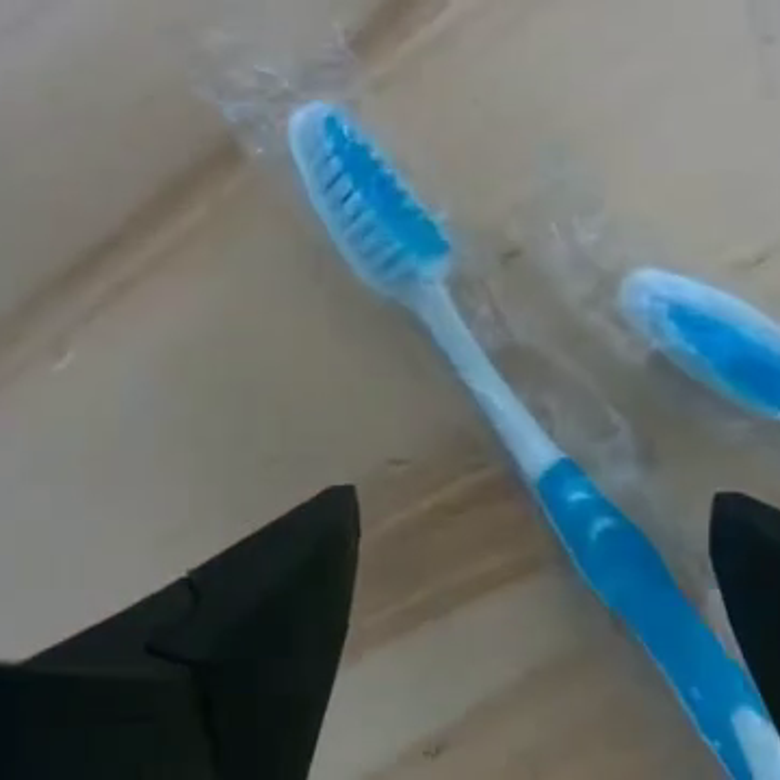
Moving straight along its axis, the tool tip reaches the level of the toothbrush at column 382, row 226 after 2 cm.
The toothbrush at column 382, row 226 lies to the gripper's left.
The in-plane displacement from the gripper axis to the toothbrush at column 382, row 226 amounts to 2 cm left and 4 cm up.
